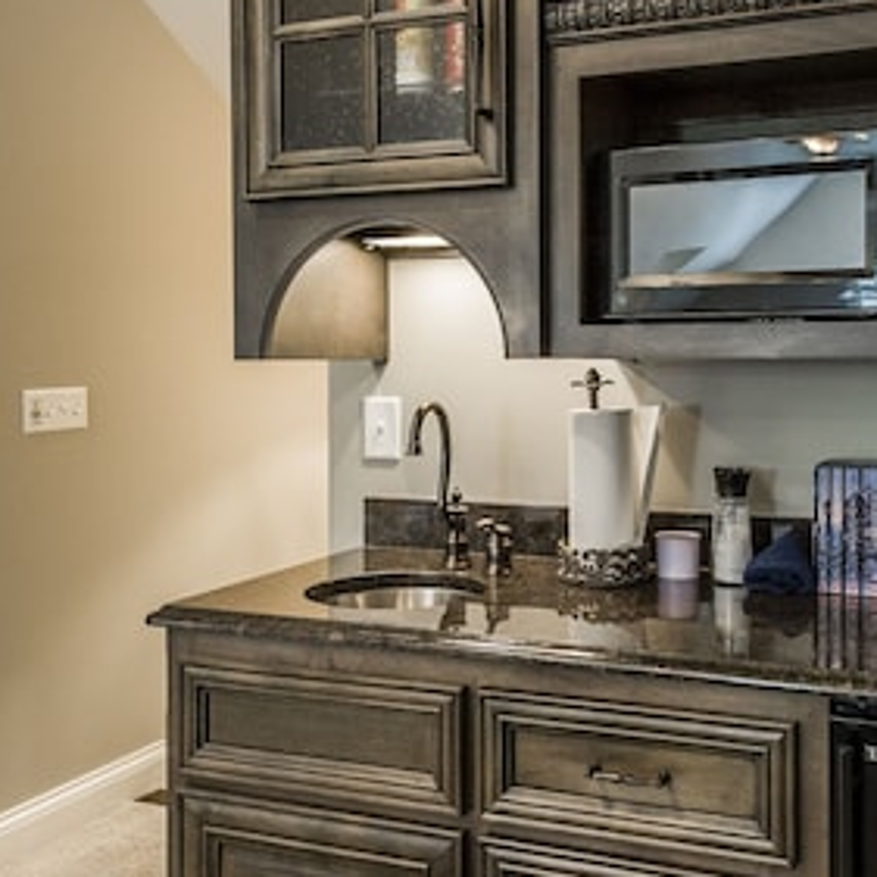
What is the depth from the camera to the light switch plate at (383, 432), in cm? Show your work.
Edge pixels: (383, 394), (383, 462)
Physical size across the view ≈ 14.5 cm
Size in pixels = 462 - 394 = 68 px
Focal length ≈ 1130 px
Distance = focal length * physical size / size in pixels = 1130 * 14.5 / 68 = 241.0 cm
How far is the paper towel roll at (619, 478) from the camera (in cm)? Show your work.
Edge pixels: (611, 406), (608, 550)
Physical size across the view ≈ 25.4 cm
Size in pixels = sqrt((611 - 608)^2 + (550 - 406)^2) = 144 px
Distance = focal length * physical size / size in pixels = 1130 * 25.4 / 144 = 199.3 cm
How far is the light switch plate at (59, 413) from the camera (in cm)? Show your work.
Edge pixels: (21, 410), (89, 410)
Physical size across the view ≈ 17.7 cm
Size in pixels = 89 - 21 = 68 px
Distance = focal length * physical size / size in pixels = 1130 * 17.7 / 68 = 294.1 cm
